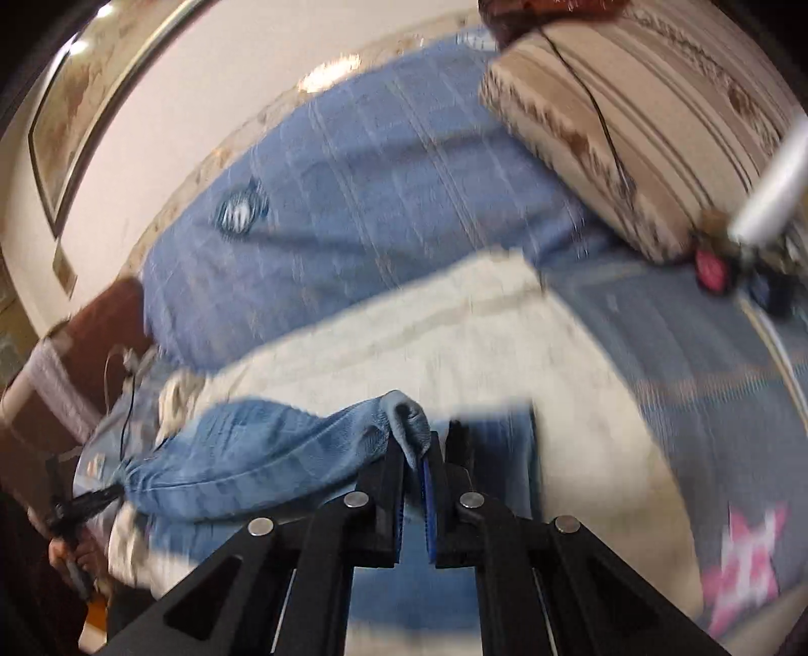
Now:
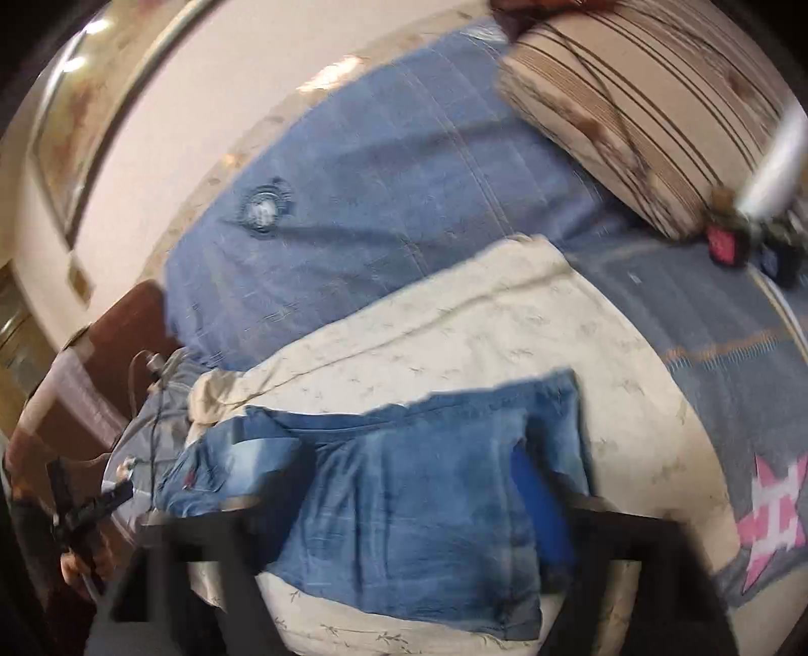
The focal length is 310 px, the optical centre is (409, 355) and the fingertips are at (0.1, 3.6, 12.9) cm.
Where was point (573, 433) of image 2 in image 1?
[525, 473]
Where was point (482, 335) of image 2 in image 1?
[443, 355]
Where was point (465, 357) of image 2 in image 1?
[424, 377]
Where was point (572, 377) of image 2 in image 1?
[530, 407]
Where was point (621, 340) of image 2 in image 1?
[591, 370]
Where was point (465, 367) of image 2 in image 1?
[421, 388]
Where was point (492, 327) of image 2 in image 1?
[454, 347]
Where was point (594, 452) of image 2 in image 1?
[547, 494]
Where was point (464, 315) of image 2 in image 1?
[428, 334]
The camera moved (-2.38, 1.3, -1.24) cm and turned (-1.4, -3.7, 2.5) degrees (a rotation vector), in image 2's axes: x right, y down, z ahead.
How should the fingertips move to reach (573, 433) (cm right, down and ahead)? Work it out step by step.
Match in image 1: (525, 473)
Lens distortion: significant, but it mostly cancels in the depth
Without the rotation = (525, 473) rotated by (1.4, 3.7, -2.5) degrees = (552, 462)
Shift in y = 462 - 433 = 29 px
Pixels from centre = 462 - 355 = 107 px
Depth = (focal length * move down - pixels from centre * move ahead) / shift = (310 * 1.3 - 107 * (-1.24)) / 29 = (403 - (-132.68)) / 29 = 535.68 / 29 = 18.5 cm
Right of the camera ~ 11.2 cm
Down from the camera ~ 5.4 cm
Offset = (right, down, depth) - fingertips = (11.2, 5.4, 18.5) - (0.1, 3.6, 12.9) = (11.1, 1.8, 5.6) cm
Would closing now pinch that exact spot? no
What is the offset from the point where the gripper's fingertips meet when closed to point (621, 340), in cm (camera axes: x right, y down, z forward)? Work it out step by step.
Match in image 1: (591, 370)
Lens distortion: too large to triangulate
Estimated depth ~ 22.5 cm
Right of the camera ~ 18.6 cm
Down from the camera ~ -1.2 cm
Offset = (right, down, depth) - fingertips = (18.6, -1.2, 22.5) - (0.1, 3.6, 12.9) = (18.5, -4.8, 9.6) cm
Would closing now pinch that exact spot? no
